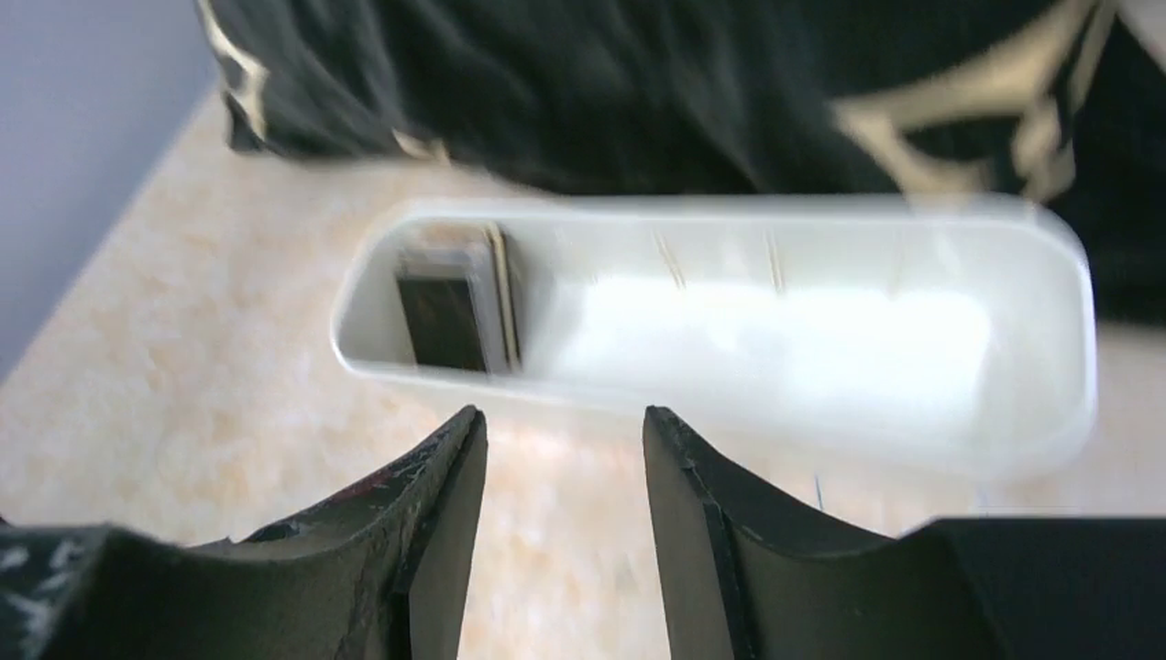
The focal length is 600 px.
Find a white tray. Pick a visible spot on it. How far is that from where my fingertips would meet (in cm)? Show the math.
Where the fingertips would meet: at (567, 416), depth ≈ 14.9 cm
White tray: at (864, 326), depth ≈ 30.1 cm
Forward = object depth - fingertip depth = 30.1 - 14.9 = 15.2 cm
Right of the fingertips ≈ 14.6 cm
Down from the fingertips ≈ -2.4 cm
Straight-line distance = √(forward² + right² + down²) = √(15.2² + 14.6² + (-2.4)²) = 21.2 cm
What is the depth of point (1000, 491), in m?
0.26
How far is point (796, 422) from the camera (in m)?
0.30
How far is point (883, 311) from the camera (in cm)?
29.7
